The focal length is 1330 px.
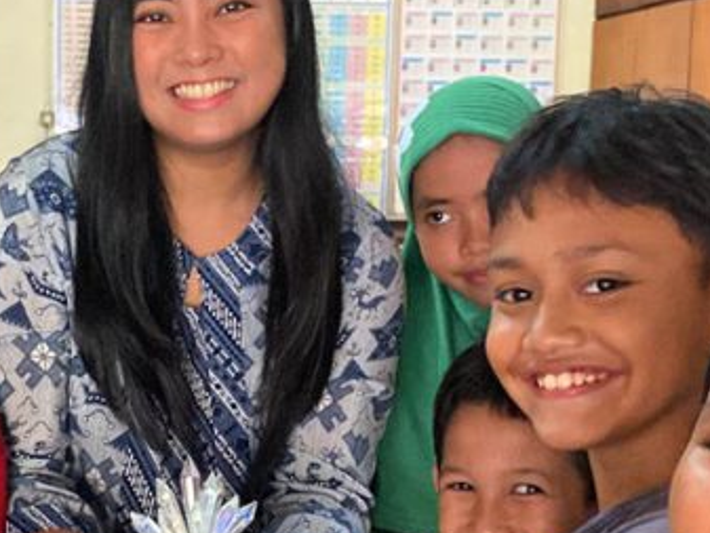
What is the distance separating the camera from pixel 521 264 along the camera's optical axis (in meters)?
1.51

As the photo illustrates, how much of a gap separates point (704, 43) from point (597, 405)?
4.86 m

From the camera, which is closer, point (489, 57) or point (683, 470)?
point (683, 470)

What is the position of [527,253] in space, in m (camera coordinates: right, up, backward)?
(0.19, 0.01, -1.50)

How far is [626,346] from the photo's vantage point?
1.45 m

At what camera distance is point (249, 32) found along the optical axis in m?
1.80

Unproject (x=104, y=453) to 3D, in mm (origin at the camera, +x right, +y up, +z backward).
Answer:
(-337, -253, -1762)

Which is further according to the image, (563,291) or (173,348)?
(173,348)

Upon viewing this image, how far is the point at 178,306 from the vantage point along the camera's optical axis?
181 cm

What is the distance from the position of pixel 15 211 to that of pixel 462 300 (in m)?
0.73

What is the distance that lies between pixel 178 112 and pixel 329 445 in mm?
500

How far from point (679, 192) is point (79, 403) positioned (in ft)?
2.66

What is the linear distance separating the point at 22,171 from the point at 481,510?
2.54ft

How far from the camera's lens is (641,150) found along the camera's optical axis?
150 cm

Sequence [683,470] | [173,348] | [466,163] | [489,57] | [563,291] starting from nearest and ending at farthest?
[683,470]
[563,291]
[173,348]
[466,163]
[489,57]

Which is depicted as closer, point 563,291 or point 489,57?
point 563,291

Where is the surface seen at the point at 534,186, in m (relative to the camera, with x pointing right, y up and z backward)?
(0.19, 0.09, -1.52)

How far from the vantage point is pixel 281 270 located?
1.85m

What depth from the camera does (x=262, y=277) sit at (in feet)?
6.07

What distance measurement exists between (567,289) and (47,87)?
17.1 feet

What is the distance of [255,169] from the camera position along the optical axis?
1.89 metres

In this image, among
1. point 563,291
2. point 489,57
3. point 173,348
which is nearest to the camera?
point 563,291

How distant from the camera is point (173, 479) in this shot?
1771 mm
